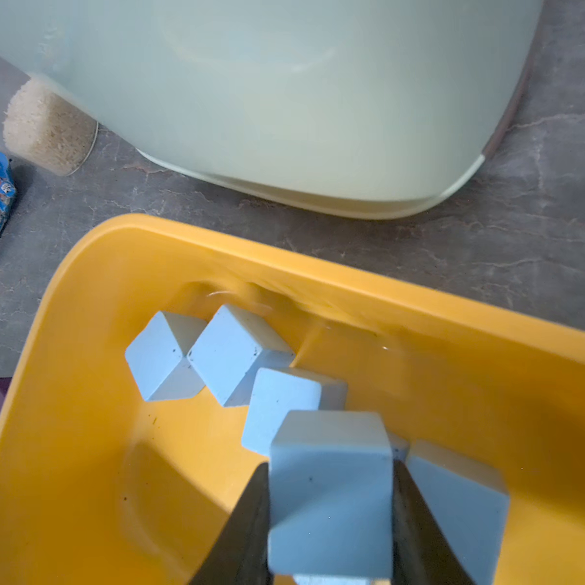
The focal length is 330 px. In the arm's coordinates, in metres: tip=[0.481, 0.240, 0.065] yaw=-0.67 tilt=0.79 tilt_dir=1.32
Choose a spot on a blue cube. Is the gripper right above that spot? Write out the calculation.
Blue cube: at (326, 516)
Where the gripper would land: (330, 477)
Gap right in the picture: about 0.005 m
Gap up in the picture: about -0.004 m
Picture right, in the arm's axes = (cos(yaw), sin(yaw)) = (cos(-0.67), sin(-0.67)) = (0.784, -0.621)
Picture up, in the arm's axes = (-sin(yaw), cos(yaw)) = (0.621, 0.784)
Move = gap right * picture right + gap up * picture up = 0.005 * (0.784, -0.621) + (-0.004) * (0.621, 0.784) = (0.001, -0.006) m
New position = tip + move = (0.481, 0.240) + (0.001, -0.006) = (0.482, 0.234) m
Length of the move = sqrt(0.001^2 + (-0.006)^2) = 0.006 m
Lined up (within 0.02 m)? 0.006 < 0.02, so yes
